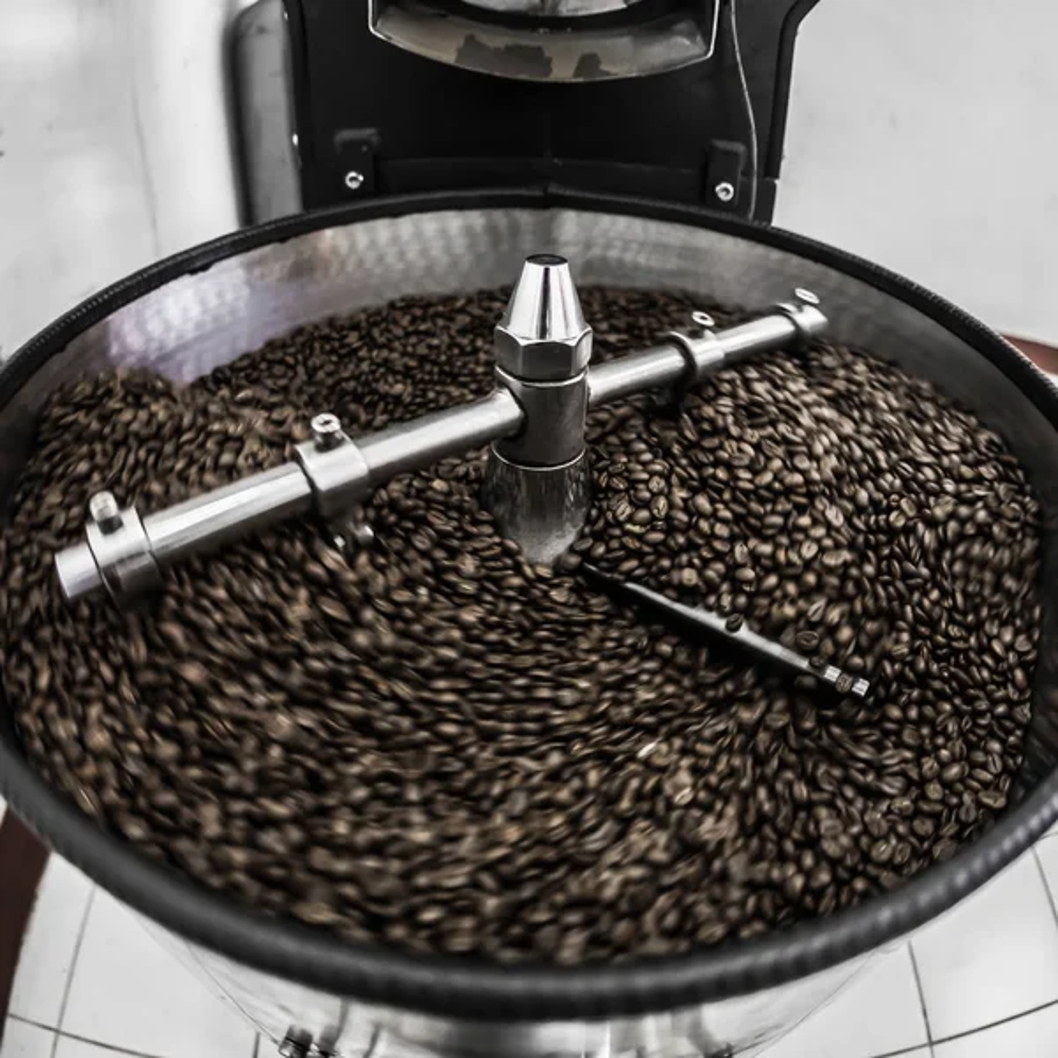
[request] gripper aperture needed for the bolt head at (543, 325)?
(A) 0.8 in
(B) 1.4 in
[reply] (B) 1.4 in
[request] So how far is the bolt head at (543, 325) from the metal bracket at (337, 480)?
(A) 4.0 in
(B) 8.6 in
(C) 2.7 in
(D) 5.8 in
[reply] (A) 4.0 in
[request] Does the metal bracket at (337, 480) measure less than 0.4 in from side to side?
(A) Yes
(B) No
[reply] (B) No
